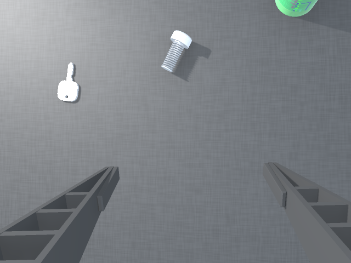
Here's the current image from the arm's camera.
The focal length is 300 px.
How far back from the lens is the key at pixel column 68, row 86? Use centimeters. 40.1 cm
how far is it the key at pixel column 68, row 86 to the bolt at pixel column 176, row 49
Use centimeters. 14.9 cm
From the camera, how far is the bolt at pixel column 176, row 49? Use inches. 14.4 in
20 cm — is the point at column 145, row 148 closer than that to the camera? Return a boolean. False
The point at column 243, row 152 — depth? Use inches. 14.5 in
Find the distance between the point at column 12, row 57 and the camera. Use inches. 16.4 in
